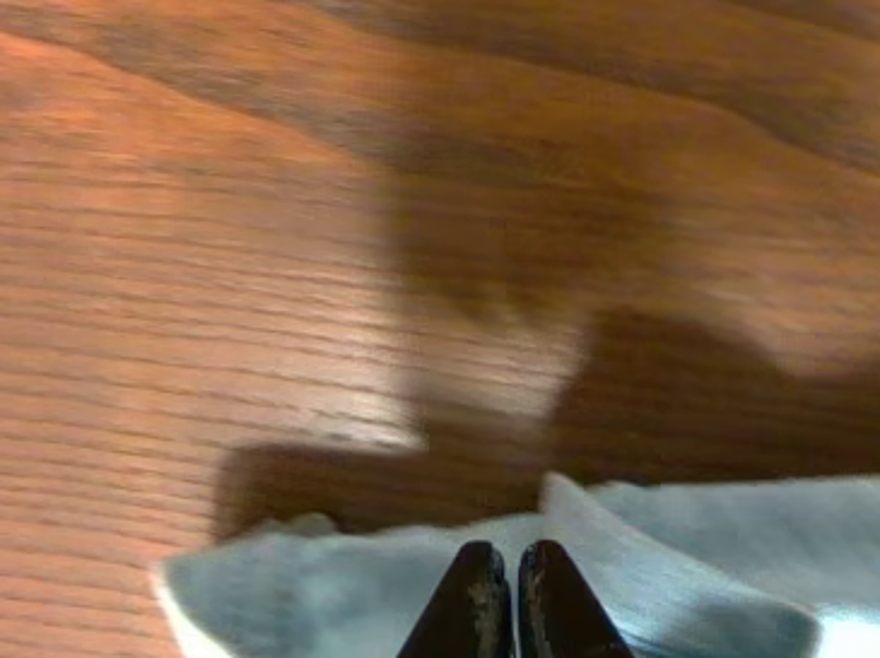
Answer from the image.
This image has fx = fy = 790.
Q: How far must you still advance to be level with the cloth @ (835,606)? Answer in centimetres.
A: 0.5cm
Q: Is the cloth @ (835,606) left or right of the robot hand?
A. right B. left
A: A
